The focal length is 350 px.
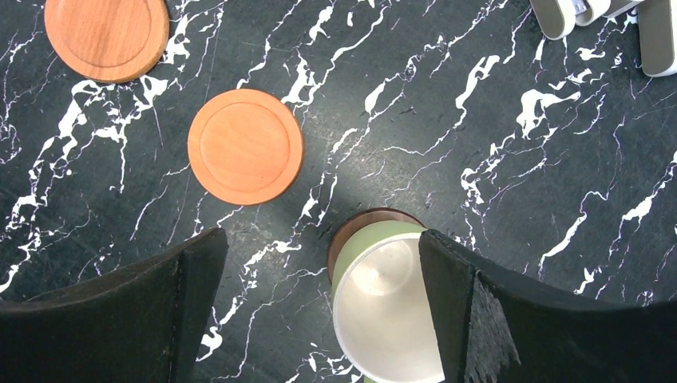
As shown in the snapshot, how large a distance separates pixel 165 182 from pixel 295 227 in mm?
110

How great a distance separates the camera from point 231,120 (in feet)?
0.88

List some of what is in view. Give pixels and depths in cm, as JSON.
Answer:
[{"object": "green mug", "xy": [391, 311], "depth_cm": 25.8}]

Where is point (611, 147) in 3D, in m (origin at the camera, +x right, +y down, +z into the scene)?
(0.225, -0.040, 0.283)

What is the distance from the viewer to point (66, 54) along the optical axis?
26.0cm

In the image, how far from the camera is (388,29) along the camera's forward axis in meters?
0.27

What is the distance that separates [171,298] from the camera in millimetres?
100

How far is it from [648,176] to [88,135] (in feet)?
1.50

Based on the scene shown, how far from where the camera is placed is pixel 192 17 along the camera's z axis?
26.7cm

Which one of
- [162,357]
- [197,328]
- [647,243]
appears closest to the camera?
[162,357]

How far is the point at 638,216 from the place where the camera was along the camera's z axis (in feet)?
0.94

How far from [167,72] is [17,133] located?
0.418 ft

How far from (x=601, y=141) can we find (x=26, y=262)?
47.8cm

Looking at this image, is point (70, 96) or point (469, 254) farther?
point (70, 96)

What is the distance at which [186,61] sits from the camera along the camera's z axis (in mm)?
269

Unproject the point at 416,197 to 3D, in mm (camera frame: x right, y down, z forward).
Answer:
(63, 2, 281)

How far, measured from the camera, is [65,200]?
273 millimetres

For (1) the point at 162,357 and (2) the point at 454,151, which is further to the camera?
(2) the point at 454,151
